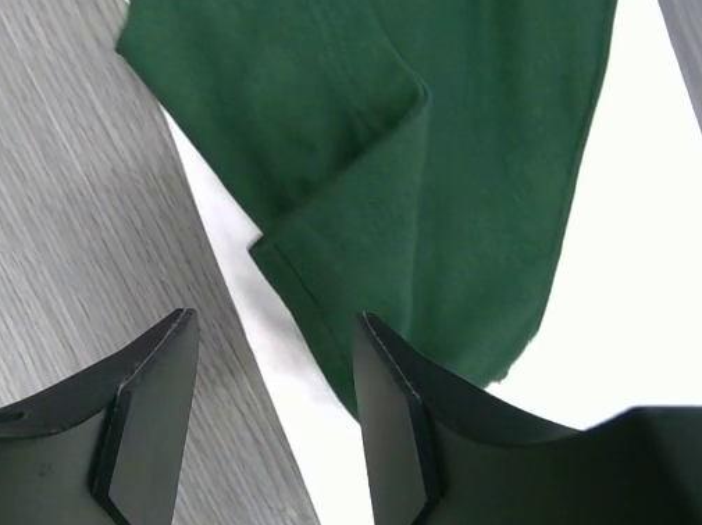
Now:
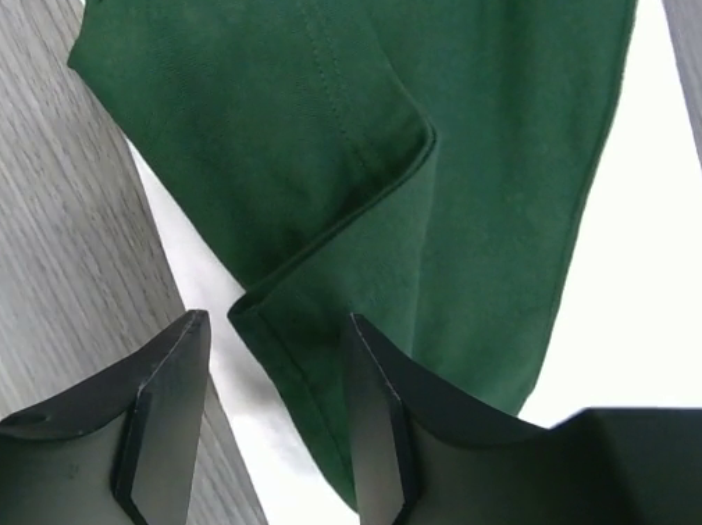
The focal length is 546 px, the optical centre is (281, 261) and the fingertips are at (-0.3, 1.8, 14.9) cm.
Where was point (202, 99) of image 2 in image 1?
[224, 74]
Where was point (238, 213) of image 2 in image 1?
[256, 167]
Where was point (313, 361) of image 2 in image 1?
[321, 286]
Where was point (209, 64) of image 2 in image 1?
[230, 45]
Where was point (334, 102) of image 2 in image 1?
[339, 73]
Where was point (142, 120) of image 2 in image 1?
[173, 91]
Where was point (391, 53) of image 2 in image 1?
[390, 32]
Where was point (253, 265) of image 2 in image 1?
[269, 211]
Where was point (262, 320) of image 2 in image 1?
[278, 252]
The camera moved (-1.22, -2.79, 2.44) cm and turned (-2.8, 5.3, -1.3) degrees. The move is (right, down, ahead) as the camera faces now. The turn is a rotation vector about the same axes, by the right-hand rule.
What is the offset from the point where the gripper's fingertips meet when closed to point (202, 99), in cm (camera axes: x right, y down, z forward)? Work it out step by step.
In image 1: (224, 74)
Lens distortion: small
Without the rotation = (224, 74) rotated by (2.8, -5.3, 1.3) degrees = (175, 39)
Shift in y = 39 − 99 = -60 px
Pixels from centre = 39 − 261 = -222 px
Depth = (focal length × move down − pixels from centre × move ahead) / shift = (546 × (-2.79) − (-222) × 2.44) / (-60) = (-1523.34 − (-541.68)) / (-60) = -981.66 / (-60) = 16.4 cm
Right of the camera = (x − centre x) × depth / focal length = (202 − 281) × 16.4 / 546 = -2.4 cm
Down from the camera = (y − centre y) × depth / focal length = (99 − 261) × 16.4 / 546 = -4.9 cm
From the fingertips = (right, down, depth) − fingertips = (-2.4, -4.9, 16.4) − (-0.3, 1.8, 14.9) = (-2.1, -6.7, 1.5) cm
If I closed now, would that point be between the fingertips? no
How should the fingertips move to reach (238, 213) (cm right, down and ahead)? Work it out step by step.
In image 1: (256, 167)
Lens distortion: small
Without the rotation = (256, 167) rotated by (2.8, -5.3, 1.3) degrees = (207, 137)
Shift in y = 137 − 213 = -76 px
Pixels from centre = 137 − 261 = -124 px
Depth = (focal length × move down − pixels from centre × move ahead) / shift = (546 × (-2.79) − (-124) × 2.44) / (-76) = (-1523.34 − (-302.56)) / (-76) = -1220.78 / (-76) = 16.1 cm
Right of the camera = (x − centre x) × depth / focal length = (238 − 281) × 16.1 / 546 = -1.3 cm
Down from the camera = (y − centre y) × depth / focal length = (213 − 261) × 16.1 / 546 = -1.4 cm
From the fingertips = (right, down, depth) − fingertips = (-1.3, -1.4, 16.1) − (-0.3, 1.8, 14.9) = (-1.0, -3.2, 1.2) cm
If I closed now, would that point be between the fingertips? no
